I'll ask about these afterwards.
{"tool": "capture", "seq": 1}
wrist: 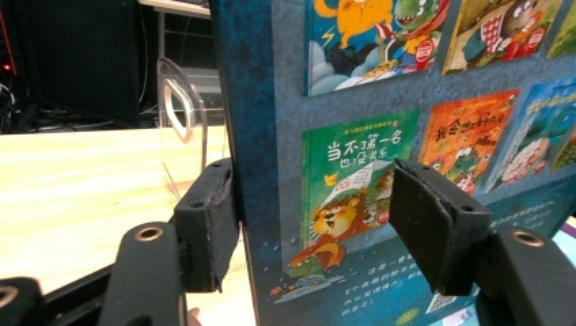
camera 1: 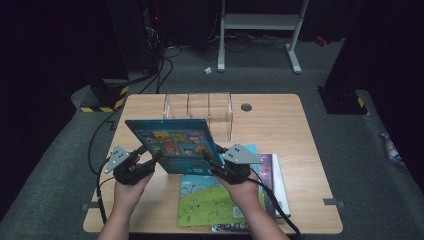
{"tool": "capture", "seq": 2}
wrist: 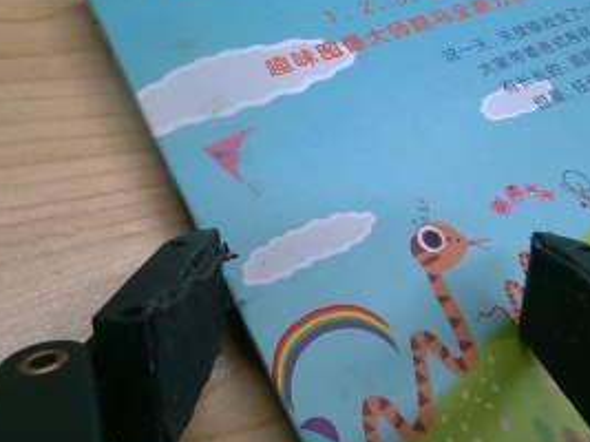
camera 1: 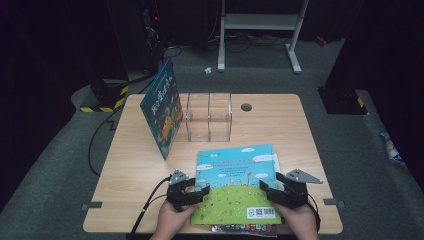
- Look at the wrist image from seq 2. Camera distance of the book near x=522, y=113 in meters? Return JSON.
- {"estimate_m": 0.119}
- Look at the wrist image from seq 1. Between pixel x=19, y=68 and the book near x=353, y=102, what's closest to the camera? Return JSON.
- {"estimate": "book near x=353, y=102"}
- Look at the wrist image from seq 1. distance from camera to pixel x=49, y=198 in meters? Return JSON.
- {"estimate_m": 0.294}
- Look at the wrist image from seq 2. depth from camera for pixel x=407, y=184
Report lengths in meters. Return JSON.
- {"estimate_m": 0.103}
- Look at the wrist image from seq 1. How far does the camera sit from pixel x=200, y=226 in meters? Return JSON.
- {"estimate_m": 0.068}
